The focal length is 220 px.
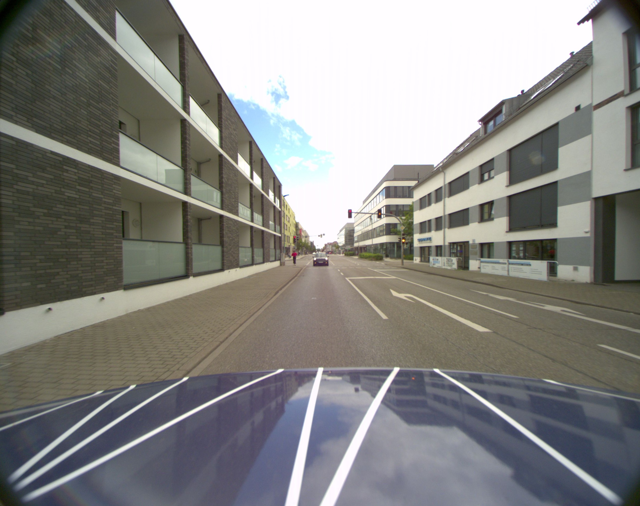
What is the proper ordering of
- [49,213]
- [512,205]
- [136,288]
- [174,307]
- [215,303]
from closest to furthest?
[49,213], [136,288], [174,307], [215,303], [512,205]

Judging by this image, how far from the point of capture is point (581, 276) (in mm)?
9692

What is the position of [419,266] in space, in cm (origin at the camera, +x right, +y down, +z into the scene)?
(911, 103, 2093)

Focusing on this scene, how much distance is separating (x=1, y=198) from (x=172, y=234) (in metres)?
4.58

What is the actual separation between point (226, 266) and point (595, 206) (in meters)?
16.3

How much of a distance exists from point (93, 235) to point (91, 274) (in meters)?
0.81

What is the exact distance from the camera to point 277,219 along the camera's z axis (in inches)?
1036

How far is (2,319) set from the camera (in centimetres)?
335

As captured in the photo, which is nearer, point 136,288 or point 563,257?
point 136,288

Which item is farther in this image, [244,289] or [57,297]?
[244,289]

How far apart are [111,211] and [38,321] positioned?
2483 mm

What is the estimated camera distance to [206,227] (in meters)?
11.7

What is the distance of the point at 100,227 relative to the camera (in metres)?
4.86

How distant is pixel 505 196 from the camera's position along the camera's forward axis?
13.7 metres

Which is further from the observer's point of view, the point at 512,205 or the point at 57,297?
the point at 512,205

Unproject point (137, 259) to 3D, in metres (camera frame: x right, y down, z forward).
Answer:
(-4.85, 0.10, 5.95)

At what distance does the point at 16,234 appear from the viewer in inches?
139

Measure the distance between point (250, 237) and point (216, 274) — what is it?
5577mm

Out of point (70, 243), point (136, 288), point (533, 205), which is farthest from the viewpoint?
point (533, 205)

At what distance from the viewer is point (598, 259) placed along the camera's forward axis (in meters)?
9.23

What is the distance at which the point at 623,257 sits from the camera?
9.10m

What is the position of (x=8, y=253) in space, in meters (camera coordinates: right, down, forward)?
(-4.77, -0.03, 3.43)

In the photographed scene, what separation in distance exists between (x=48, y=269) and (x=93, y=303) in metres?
1.07
